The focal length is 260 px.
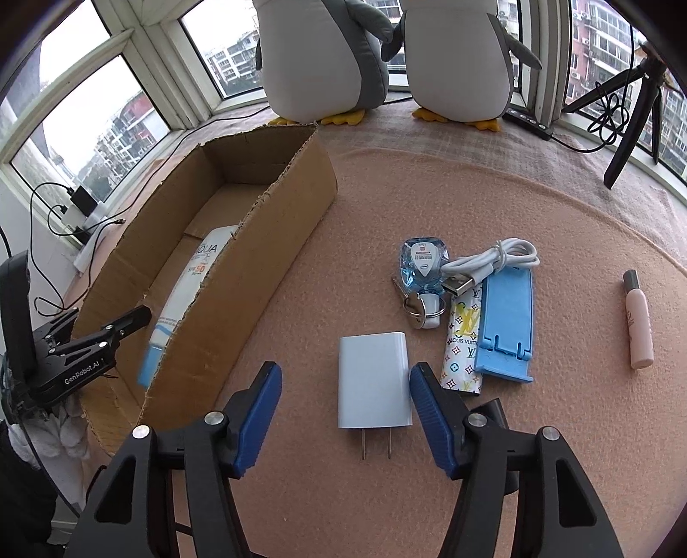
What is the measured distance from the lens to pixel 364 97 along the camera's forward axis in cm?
25.5

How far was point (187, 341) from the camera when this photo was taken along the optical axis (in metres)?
0.115

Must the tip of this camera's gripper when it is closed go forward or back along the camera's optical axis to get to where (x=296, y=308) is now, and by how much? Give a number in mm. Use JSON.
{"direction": "forward", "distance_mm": 45}

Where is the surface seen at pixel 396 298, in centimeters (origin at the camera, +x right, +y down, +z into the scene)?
(3.2, 0.0, 16.1)

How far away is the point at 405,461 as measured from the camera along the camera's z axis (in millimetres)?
117

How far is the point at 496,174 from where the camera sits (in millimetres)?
187

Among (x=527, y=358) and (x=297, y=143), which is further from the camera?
(x=297, y=143)

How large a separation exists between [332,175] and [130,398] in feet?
0.859

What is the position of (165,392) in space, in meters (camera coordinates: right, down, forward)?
(-0.092, 0.049, 0.107)

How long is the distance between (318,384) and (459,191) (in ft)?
0.587

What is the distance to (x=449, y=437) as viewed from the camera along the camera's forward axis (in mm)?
66

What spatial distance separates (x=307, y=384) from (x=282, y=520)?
90 millimetres

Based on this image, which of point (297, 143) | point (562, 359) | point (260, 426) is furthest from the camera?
point (297, 143)

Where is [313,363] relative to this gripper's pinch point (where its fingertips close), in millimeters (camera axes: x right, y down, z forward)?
(-20, 3, 25)

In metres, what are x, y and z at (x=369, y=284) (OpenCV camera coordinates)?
(0.016, -0.008, 0.170)

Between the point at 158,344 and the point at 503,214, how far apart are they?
263mm

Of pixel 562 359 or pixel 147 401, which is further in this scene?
pixel 562 359

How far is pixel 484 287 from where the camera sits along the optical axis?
0.452 ft

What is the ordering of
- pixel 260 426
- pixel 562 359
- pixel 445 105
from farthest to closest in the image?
pixel 445 105, pixel 562 359, pixel 260 426

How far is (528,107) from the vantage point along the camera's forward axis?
0.714 ft

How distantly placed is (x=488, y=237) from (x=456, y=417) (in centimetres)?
13.8

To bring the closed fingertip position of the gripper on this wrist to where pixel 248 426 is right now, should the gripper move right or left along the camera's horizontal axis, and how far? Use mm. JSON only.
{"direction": "left", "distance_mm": 31}

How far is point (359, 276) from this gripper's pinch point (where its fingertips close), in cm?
6.8

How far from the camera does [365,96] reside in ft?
0.833

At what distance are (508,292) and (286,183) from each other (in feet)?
0.478

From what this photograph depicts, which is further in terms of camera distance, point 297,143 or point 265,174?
point 265,174

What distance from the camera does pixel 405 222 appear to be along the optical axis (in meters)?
0.186
